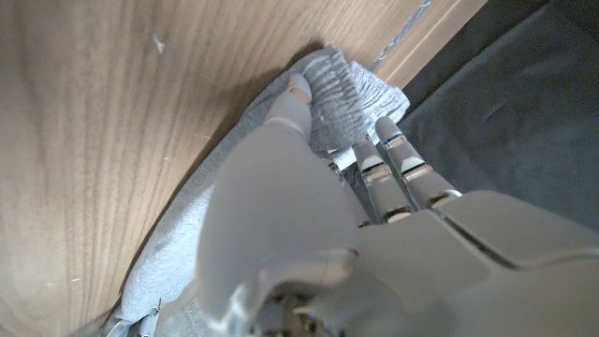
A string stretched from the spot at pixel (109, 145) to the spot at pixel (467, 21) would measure 20.8 in.
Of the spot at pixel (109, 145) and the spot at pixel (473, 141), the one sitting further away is the spot at pixel (473, 141).
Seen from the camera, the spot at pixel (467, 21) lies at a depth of 14.4 in.
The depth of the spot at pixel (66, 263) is 5.5 in.
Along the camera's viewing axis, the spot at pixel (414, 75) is 16.4 in out.
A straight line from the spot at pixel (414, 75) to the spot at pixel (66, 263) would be 21.1 in long.
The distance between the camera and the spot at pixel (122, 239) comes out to 6.5 in.
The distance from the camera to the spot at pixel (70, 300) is 7.2 in.
